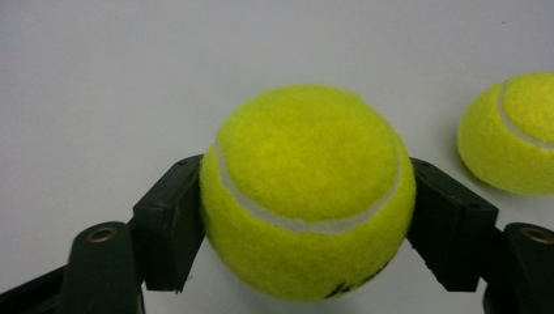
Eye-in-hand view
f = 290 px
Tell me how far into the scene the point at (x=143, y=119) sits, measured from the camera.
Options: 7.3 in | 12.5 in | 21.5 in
7.3 in
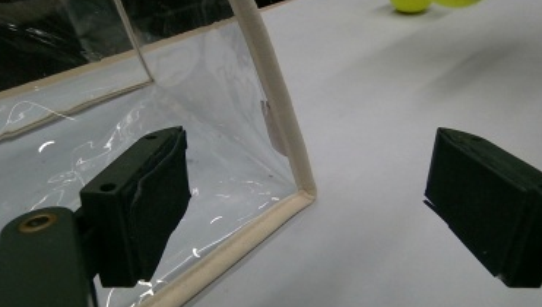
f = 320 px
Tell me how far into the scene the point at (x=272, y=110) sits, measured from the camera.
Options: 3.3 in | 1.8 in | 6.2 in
6.2 in
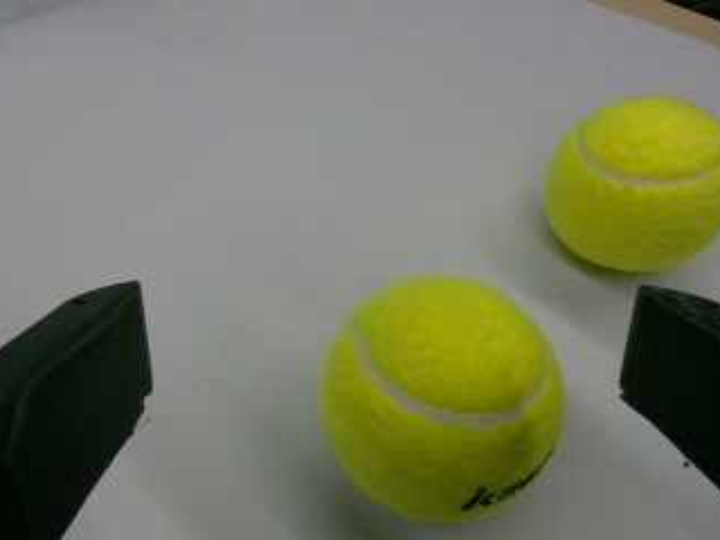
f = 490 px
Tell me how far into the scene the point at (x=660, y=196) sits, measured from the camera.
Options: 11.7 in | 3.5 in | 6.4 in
6.4 in
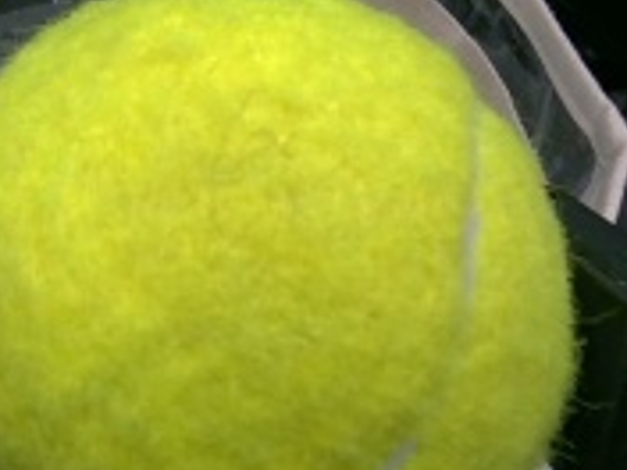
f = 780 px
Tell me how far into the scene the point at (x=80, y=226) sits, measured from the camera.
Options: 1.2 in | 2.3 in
2.3 in
